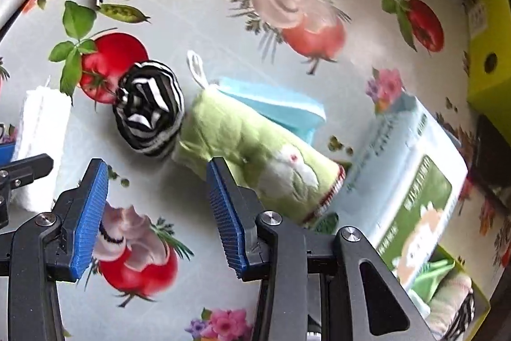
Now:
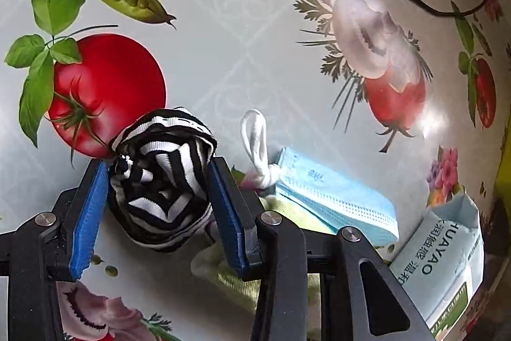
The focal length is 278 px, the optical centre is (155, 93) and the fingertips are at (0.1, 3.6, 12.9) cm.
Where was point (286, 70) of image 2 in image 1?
[221, 33]
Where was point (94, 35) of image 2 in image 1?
[104, 35]
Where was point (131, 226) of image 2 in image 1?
[130, 138]
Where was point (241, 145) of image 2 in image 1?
[191, 76]
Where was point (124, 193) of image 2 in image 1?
[125, 114]
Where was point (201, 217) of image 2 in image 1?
[172, 126]
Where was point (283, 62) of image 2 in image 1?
[219, 29]
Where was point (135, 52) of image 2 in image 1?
[128, 40]
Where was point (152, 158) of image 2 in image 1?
[135, 88]
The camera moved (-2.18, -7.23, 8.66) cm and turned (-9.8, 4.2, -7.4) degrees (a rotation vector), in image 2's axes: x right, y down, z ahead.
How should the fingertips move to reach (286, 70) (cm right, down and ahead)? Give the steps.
Match in image 1: (221, 33)
Lens distortion: large, but it has little effect on this depth
Without the rotation = (221, 33) rotated by (9.8, -4.2, 7.4) degrees = (213, -9)
Shift in y = -9 - 70 = -79 px
Pixels from centre = -9 - 93 = -102 px
Depth = (focal length · move down - pixels from centre · move ahead) / shift = (278 · (-7.23) - (-102) · 8.66) / (-79) = (-2009.94 - (-883.32)) / (-79) = -1126.62 / (-79) = 14.3 cm
Right of the camera ≈ 7.3 cm
Down from the camera ≈ -1.3 cm
Offset = (right, down, depth) - fingertips = (7.3, -1.3, 14.3) - (0.1, 3.6, 12.9) = (7.2, -4.9, 1.4) cm
Between the fingers? no
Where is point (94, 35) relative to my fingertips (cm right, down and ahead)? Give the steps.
Match in image 1: (104, 35)
Lens distortion: small
Without the rotation = (104, 35) rotated by (9.8, -4.2, 7.4) degrees = (91, -26)
Shift in y = -26 - 35 = -61 px
Pixels from centre = -26 - 93 = -119 px
Depth = (focal length · move down - pixels from centre · move ahead) / shift = (278 · (-7.23) - (-119) · 8.66) / (-61) = (-2009.94 - (-1030.54)) / (-61) = -979.4 / (-61) = 16.1 cm
Right of the camera ≈ -3.6 cm
Down from the camera ≈ -3.5 cm
Offset = (right, down, depth) - fingertips = (-3.6, -3.5, 16.1) - (0.1, 3.6, 12.9) = (-3.7, -7.1, 3.2) cm
Between the fingers? no
